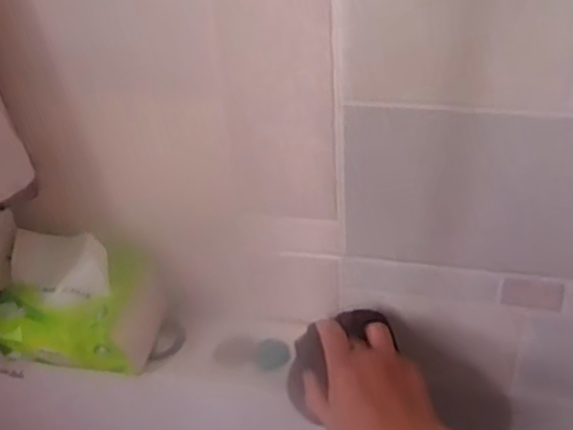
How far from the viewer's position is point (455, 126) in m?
0.511

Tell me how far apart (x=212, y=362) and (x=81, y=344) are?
0.417ft

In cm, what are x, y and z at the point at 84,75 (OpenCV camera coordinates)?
(-16.0, -11.1, 56.0)

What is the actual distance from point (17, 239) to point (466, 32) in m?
0.427

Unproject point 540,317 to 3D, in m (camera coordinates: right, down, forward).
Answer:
(0.217, 0.088, 0.607)

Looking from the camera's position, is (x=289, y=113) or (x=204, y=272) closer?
(x=289, y=113)

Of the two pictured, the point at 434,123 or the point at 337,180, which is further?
the point at 337,180

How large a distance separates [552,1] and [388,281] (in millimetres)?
267

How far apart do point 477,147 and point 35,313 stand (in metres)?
0.391

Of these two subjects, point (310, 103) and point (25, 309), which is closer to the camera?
point (310, 103)

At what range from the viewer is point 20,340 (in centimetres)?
60.8

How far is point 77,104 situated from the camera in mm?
578

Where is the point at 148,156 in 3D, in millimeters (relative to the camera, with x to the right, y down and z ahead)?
(-115, -48, 591)

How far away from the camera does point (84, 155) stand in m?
0.605

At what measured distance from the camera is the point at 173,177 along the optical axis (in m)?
0.595

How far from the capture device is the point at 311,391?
577 millimetres

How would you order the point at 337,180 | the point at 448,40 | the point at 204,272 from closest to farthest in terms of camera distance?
the point at 448,40 → the point at 337,180 → the point at 204,272

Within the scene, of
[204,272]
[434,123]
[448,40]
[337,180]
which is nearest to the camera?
[448,40]

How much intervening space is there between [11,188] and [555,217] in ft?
1.444

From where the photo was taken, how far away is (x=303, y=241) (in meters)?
0.603

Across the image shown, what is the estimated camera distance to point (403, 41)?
48.0cm

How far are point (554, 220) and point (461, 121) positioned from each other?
0.396 ft

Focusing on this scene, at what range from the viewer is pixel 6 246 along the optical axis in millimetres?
645
